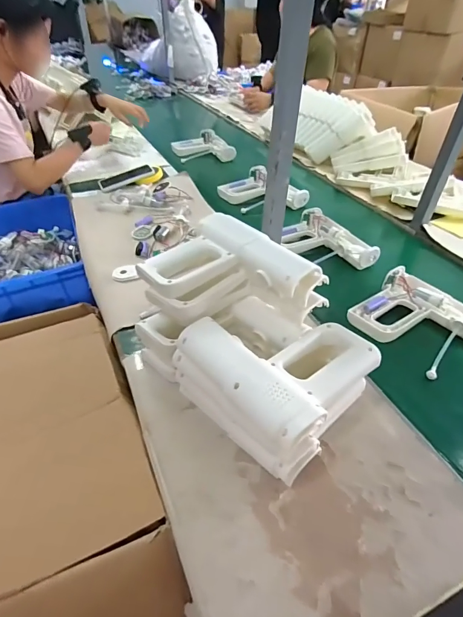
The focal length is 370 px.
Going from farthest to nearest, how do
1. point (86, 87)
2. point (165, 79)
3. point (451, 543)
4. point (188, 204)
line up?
point (165, 79) > point (86, 87) > point (188, 204) > point (451, 543)

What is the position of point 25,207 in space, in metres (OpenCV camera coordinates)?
(-0.670, -0.328, 1.205)

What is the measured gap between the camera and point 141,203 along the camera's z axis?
1015 millimetres

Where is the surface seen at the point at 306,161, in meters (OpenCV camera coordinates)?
(0.255, -0.502, 1.262)

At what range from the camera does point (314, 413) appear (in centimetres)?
40.1

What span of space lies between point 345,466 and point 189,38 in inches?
94.93

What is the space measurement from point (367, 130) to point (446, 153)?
42.8 centimetres

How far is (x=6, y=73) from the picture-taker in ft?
3.65

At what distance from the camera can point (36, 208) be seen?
1.22 metres

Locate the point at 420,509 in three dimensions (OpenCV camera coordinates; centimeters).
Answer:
(22.1, 23.5, 43.2)

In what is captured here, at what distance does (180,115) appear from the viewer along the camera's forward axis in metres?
2.26

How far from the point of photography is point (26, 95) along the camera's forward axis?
1186 mm

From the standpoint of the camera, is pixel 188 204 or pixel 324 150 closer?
pixel 188 204

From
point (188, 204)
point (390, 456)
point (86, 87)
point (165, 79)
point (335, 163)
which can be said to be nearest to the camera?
point (390, 456)

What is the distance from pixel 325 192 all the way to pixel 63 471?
102.3 cm

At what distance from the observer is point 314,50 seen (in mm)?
1655

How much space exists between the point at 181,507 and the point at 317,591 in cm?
16.8

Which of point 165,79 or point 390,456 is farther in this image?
point 165,79

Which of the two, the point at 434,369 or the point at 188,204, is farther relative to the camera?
the point at 188,204

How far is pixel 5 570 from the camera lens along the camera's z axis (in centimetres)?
50.4

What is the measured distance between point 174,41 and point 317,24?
0.85 metres

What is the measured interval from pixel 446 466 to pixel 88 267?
2.481ft

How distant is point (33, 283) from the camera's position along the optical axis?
2.930 ft
